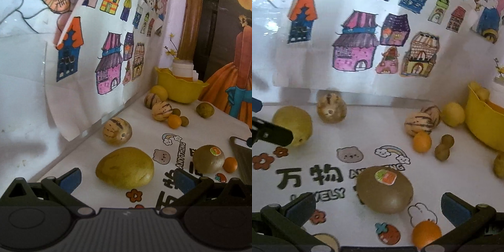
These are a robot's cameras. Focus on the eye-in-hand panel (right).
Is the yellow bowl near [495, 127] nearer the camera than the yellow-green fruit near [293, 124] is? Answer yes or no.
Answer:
No.
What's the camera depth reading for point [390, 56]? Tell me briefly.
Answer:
Around 35.1 cm.
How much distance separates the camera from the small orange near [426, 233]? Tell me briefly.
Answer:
17.6 cm from the camera.
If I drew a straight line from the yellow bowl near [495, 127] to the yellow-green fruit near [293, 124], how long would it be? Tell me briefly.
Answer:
38.5 cm or so.
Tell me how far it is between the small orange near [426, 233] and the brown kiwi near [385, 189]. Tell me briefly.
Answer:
Around 6.6 cm.
